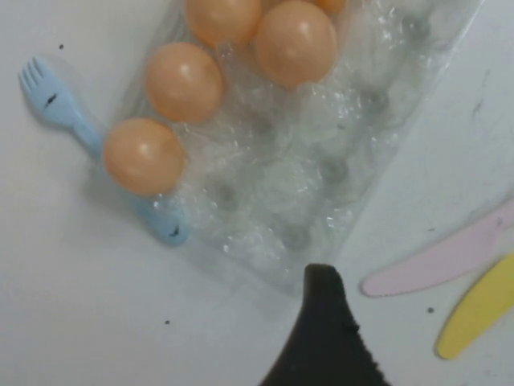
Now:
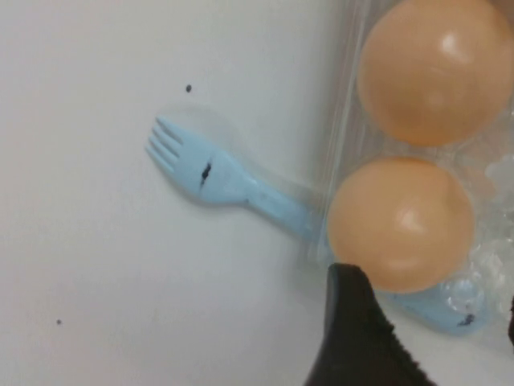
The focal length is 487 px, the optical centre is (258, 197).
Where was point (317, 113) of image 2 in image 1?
[132, 91]
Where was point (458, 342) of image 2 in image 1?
[168, 251]
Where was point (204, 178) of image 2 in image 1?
[48, 102]
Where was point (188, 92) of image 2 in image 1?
[60, 49]
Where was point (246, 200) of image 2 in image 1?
[72, 127]
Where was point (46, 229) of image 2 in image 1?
out of view
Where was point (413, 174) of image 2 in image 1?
[154, 128]
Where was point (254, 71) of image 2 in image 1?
[104, 52]
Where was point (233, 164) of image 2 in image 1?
[70, 101]
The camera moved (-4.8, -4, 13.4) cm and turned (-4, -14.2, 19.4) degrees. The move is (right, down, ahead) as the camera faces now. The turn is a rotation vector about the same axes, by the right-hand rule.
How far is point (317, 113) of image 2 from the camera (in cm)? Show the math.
Same point in image 1: (132, 91)
Lens distortion: small
Corrected for the turn = (132, 91) rotated by (4, 14.2, -19.4) degrees = (220, 87)
Shift in x = 220 − 317 = -97 px
Pixels from centre = 220 − 258 = -38 px
Depth = (focal length × move right − pixels from centre × move ahead) ÷ shift = (487 × (-4.8) − (-38) × 13.4) ÷ (-97) = (-2337.6 − (-509.2)) ÷ (-97) = -1828.4 ÷ (-97) = 18.8 cm
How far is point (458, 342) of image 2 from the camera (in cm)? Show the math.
Same point in image 1: (168, 251)
Lens distortion: small
Corrected for the turn = (168, 251) rotated by (4, 14.2, -19.4) degrees = (305, 223)
Shift in x = 305 − 458 = -153 px
Pixels from centre = 305 − 258 = 47 px
Depth = (focal length × move right − pixels from centre × move ahead) ÷ shift = (487 × (-4.8) − 47 × 13.4) ÷ (-153) = (-2337.6 − 629.8) ÷ (-153) = -2967.4 ÷ (-153) = 19.4 cm
